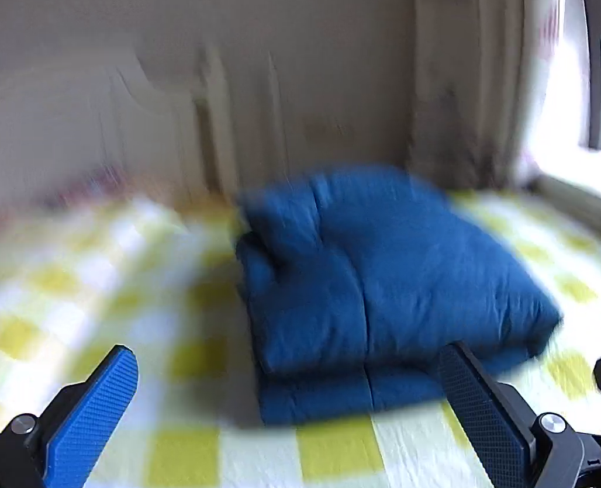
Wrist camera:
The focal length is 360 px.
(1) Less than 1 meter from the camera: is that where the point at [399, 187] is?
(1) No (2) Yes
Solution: 2
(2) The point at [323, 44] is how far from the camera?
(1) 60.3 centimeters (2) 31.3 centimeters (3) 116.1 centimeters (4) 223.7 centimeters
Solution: 3
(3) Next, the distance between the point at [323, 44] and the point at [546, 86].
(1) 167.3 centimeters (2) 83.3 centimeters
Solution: 2
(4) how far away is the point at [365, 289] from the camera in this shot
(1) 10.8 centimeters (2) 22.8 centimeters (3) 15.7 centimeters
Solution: 2
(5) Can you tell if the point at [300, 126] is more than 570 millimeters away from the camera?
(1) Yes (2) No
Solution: 1
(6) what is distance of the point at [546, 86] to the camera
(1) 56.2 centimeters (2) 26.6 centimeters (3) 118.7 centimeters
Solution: 1
